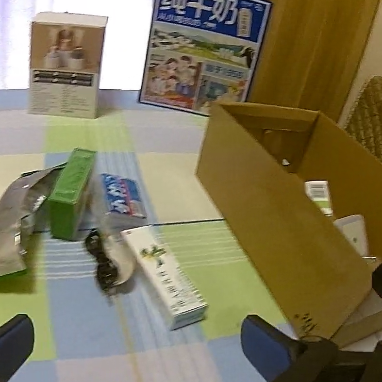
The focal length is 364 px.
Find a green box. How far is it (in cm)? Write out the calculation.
Position in the image: (73, 195)
Edge pixels: (52, 190), (85, 196)
Size in pixels = √((85 - 52)² + (196 - 190)²) = 34 px
Actual size ≈ 3.8 cm
Distance from the camera = focal length × actual size / size in pixels = 364 × 3.8 / 34 = 40.7 cm
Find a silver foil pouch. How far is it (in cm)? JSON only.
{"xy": [0, 234], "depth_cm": 34.6}
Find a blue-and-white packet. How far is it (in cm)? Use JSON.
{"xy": [124, 197], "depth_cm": 43.6}
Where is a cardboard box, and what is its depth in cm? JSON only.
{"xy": [272, 219], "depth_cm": 38.4}
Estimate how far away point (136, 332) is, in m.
0.342
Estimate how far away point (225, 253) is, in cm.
44.5
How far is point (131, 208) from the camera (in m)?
0.427
